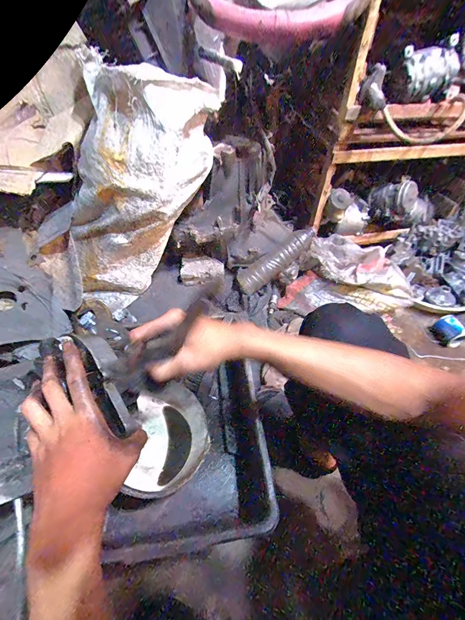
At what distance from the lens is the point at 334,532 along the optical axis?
1.279 ft

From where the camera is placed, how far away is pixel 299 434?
0.45 m

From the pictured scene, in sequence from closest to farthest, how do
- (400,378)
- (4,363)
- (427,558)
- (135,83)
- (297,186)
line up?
(400,378) → (427,558) → (135,83) → (4,363) → (297,186)

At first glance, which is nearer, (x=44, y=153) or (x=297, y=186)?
(x=44, y=153)

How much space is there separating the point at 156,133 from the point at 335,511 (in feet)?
2.50

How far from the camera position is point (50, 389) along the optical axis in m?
0.28

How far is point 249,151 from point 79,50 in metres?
0.44

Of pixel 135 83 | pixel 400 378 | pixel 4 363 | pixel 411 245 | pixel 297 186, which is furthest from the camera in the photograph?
pixel 411 245

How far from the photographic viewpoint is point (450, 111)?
0.77 meters

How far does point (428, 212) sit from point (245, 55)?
82.7 cm

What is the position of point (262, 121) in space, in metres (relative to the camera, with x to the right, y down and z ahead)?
(0.079, -0.502, 0.757)

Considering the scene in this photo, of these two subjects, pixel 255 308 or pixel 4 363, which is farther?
pixel 255 308

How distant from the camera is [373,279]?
2.868ft

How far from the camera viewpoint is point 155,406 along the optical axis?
58.0cm

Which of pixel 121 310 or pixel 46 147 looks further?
pixel 121 310

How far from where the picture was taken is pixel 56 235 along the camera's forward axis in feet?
2.77

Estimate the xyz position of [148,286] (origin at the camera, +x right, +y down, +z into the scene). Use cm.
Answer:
(-30.2, -8.6, 102.2)

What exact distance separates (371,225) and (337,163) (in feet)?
1.02

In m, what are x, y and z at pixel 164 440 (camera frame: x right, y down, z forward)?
(-0.132, 0.253, 0.553)

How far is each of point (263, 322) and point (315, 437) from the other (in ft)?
1.82

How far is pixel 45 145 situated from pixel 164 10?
418 mm

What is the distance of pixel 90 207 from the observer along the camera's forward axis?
0.75 metres

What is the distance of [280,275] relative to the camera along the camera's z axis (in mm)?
1003
